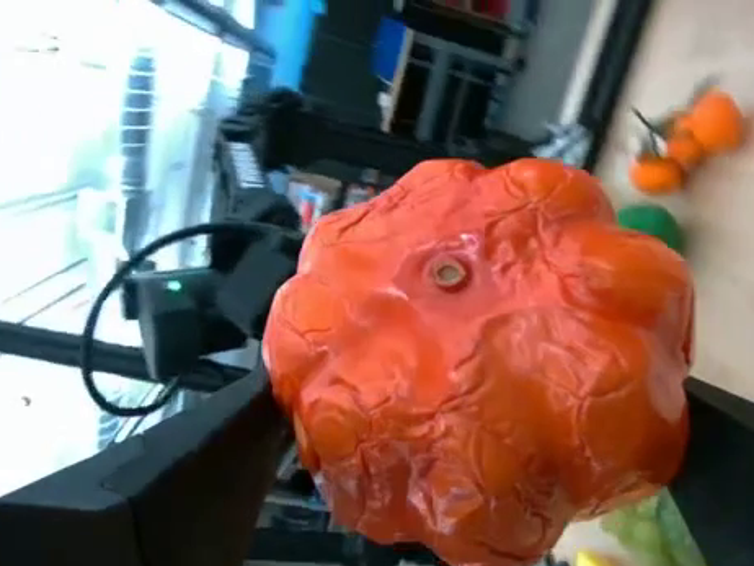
(1) If the pepper at pixel <477, 344> were nudged slightly to the left from the camera's view, would the pepper at pixel <477, 344> and the green lime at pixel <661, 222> end up further apart or closer together?
Solution: Further apart.
(2) If a flashlight at the green lime were aimed straight at the pepper at pixel <477, 344>, which way across the photo would its beam point, right or left?
Solution: Left.
(3) Sliding a ruler held flat across the picture from its bottom edge upward, which of the pepper at pixel <477, 344> or the green lime does the ruler reach first?
Solution: The pepper.
(4) Under the rule 'ignore the pepper at pixel <477, 344> unless it is the nearer of it and the green lime to the lens', is the pepper at pixel <477, 344> ignored?
Solution: No.
(5) Pulled directly away from the camera, would the green lime lead the way ahead of the pepper at pixel <477, 344>?
Solution: Yes.
